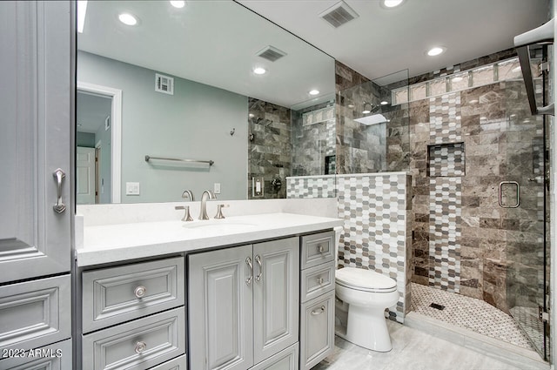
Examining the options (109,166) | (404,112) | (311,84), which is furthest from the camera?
(404,112)

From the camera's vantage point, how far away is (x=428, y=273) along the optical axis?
3.00 m

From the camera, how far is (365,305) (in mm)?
1844

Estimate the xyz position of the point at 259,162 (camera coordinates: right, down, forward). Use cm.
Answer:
(-15, -18, 208)

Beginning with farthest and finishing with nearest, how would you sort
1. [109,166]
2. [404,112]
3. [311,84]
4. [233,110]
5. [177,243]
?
[404,112], [311,84], [233,110], [109,166], [177,243]

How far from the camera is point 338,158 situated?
2.60 m

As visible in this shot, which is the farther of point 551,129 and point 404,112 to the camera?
point 404,112

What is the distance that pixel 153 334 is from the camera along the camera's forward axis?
969mm

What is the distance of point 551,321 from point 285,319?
1627mm

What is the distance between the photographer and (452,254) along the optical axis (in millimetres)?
2838

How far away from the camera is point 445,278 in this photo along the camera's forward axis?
2879 mm

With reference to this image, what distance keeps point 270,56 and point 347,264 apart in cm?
207

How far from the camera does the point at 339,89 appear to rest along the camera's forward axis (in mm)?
2637

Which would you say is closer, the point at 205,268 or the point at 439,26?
the point at 205,268

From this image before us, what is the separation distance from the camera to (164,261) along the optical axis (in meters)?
0.98

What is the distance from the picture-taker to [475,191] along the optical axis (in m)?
2.70

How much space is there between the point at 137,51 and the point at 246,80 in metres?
0.77

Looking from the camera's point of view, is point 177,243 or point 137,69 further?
point 137,69

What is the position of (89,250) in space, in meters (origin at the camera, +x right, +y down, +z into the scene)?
(-0.61, 0.21, 0.83)

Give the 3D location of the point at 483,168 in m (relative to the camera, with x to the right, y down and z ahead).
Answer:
(2.11, -0.17, 2.65)

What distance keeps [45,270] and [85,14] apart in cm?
125

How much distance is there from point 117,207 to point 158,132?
0.49 meters

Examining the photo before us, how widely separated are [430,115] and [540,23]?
3.65 ft
